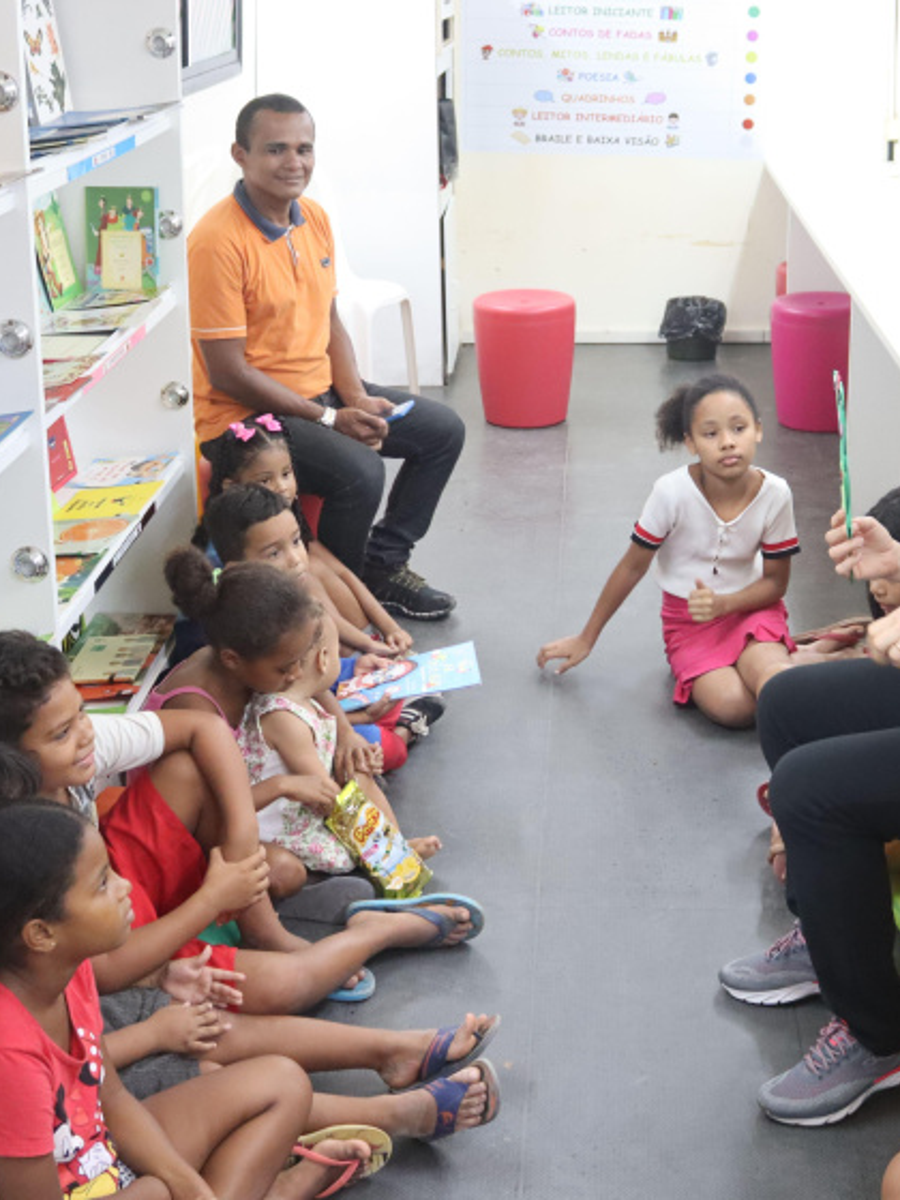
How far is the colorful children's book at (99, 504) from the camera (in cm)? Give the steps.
Edge pixels: (55, 507), (153, 498)
True size ≈ 19.9 cm
Size in pixels = √((153 − 55)² + (507 − 498)²) = 98 px
Focal length ≈ 1650 px
Distance = focal length × true size ÷ size in pixels = 1650 × 19.9 ÷ 98 = 335.1 cm
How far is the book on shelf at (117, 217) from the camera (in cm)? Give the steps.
Edge pixels: (148, 186), (148, 294)
True size ≈ 23.5 cm
Size in pixels = 294 − 186 = 108 px
Distance = focal length × true size ÷ size in pixels = 1650 × 23.5 ÷ 108 = 359.0 cm
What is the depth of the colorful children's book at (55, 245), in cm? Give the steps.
Edge pixels: (38, 205), (69, 306)
True size ≈ 22.0 cm
Size in pixels = √((69 − 38)² + (306 − 205)²) = 106 px
Distance = focal length × true size ÷ size in pixels = 1650 × 22.0 ÷ 106 = 342.5 cm
